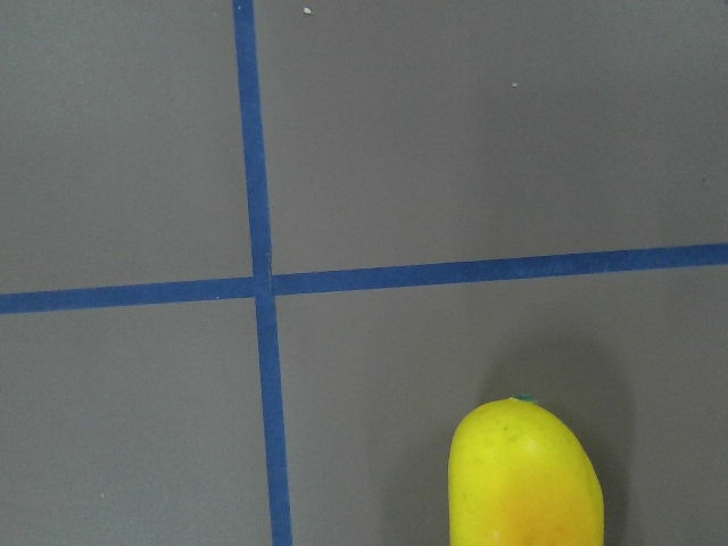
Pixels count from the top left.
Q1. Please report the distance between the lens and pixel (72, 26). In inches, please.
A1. Its depth is about 10.2 in.

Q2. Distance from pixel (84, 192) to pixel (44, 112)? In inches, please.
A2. The distance is about 1.8 in.

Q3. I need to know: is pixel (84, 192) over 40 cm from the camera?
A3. No

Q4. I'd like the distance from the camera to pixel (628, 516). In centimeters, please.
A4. Its depth is about 25.1 cm.

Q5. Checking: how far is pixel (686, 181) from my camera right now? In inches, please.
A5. 9.5 in, roughly.

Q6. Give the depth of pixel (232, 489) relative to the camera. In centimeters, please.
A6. The camera is 26.4 cm from pixel (232, 489).

